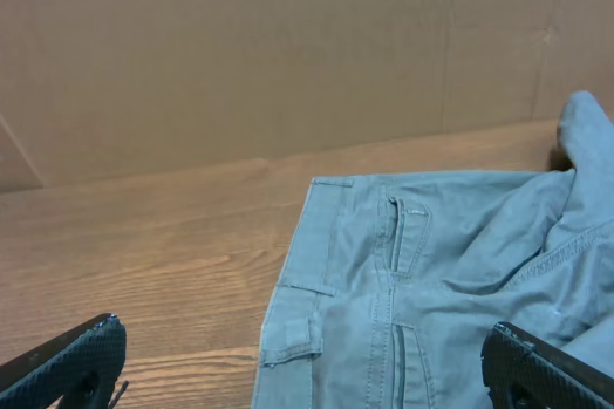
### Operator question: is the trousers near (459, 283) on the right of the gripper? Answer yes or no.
yes

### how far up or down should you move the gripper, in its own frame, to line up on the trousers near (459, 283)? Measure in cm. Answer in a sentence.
You'd move 11.6 cm down.

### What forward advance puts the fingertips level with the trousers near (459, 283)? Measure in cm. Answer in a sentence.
It's 17.0 cm.

